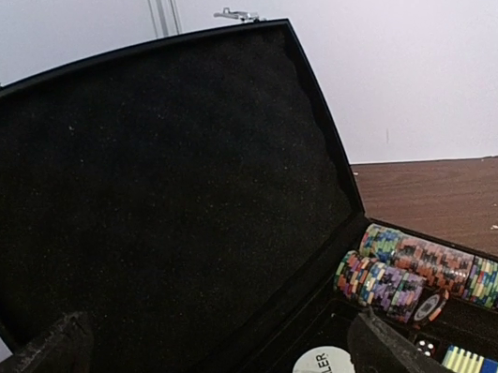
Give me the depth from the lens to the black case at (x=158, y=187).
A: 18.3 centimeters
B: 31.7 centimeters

A

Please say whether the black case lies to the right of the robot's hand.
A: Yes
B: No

B

